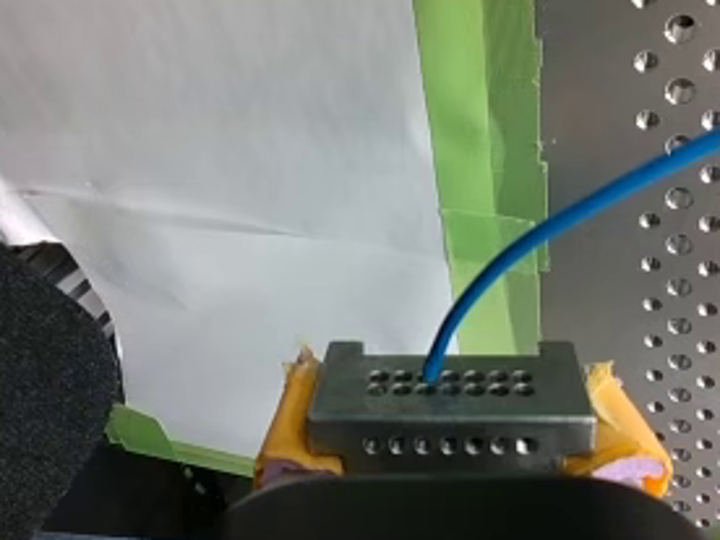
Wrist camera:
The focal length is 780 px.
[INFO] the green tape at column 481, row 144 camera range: 28cm
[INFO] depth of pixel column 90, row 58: 37cm
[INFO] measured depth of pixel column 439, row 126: 29cm
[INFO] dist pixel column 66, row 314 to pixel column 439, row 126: 33cm
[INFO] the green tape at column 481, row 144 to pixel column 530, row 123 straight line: 2cm
